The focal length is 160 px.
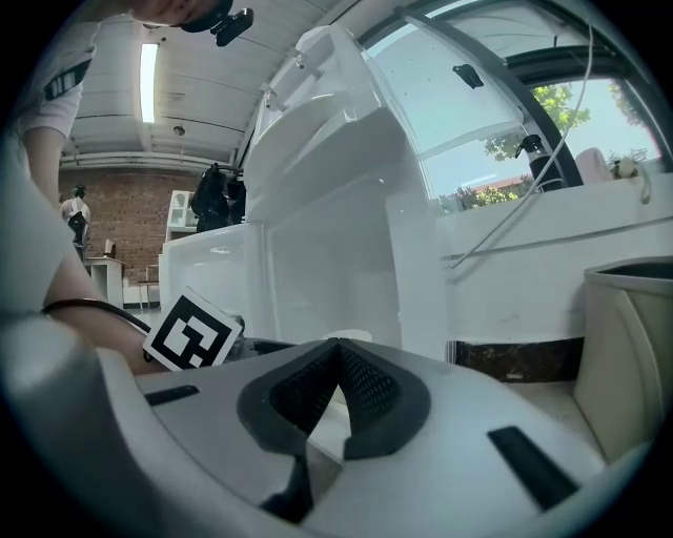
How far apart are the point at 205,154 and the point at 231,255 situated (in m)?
4.09

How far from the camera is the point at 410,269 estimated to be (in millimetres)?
130

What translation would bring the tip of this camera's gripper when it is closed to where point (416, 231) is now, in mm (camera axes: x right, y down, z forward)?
(74, -79, 18)

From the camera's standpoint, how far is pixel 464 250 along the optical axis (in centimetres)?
28.0

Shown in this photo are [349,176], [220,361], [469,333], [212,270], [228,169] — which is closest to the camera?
[220,361]

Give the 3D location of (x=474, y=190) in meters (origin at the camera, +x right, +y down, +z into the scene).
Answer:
(0.290, -0.152, 0.254)

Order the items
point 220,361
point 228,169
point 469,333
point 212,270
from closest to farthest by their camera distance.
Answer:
point 220,361, point 469,333, point 212,270, point 228,169

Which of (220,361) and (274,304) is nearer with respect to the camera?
(220,361)

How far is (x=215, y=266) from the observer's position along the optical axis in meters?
0.31

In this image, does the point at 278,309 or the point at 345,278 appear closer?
the point at 278,309

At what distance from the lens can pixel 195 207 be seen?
66.6cm

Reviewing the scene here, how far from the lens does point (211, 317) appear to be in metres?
0.10

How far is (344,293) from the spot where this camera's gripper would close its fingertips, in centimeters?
28.5

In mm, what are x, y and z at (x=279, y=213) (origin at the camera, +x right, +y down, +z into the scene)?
(-100, -85, 260)

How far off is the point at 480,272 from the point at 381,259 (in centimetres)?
21.2

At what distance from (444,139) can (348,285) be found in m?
0.43

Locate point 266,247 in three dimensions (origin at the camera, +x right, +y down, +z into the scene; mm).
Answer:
(-140, -31, 300)

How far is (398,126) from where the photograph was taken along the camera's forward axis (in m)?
0.11

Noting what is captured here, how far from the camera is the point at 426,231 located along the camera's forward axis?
0.389 feet

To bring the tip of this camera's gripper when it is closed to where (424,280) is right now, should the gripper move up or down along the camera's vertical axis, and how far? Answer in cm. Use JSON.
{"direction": "up", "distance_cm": 3.9}

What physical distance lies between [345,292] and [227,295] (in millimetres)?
279

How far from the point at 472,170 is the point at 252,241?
1.606ft

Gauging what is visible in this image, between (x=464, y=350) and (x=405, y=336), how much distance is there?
11.38 inches

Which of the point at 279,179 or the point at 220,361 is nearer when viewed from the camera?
the point at 220,361

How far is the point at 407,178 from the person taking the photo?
125 millimetres

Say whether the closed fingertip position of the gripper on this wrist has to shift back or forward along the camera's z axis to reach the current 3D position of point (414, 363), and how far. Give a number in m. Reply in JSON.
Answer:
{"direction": "back", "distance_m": 0.035}

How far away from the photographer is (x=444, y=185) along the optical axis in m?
0.30
